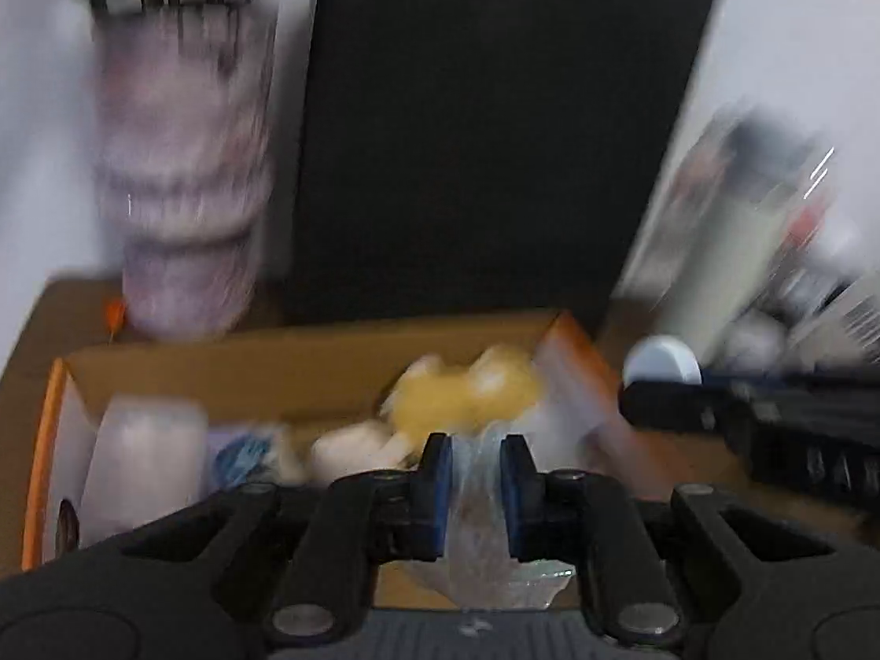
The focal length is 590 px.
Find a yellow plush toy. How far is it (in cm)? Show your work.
Pixel: (465, 396)
Endpoints: (382, 416), (534, 368)
Span in the image = √((534 - 382)² + (416 - 368)²) = 159 px
Real span ≈ 10.2 cm
Distance = focal length × real span / span in the image = 590 × 10.2 / 159 = 37.8 cm
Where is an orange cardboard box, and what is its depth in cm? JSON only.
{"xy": [49, 447], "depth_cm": 22.8}
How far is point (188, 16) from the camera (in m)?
0.270
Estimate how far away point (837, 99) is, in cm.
54.5
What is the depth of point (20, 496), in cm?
26.0
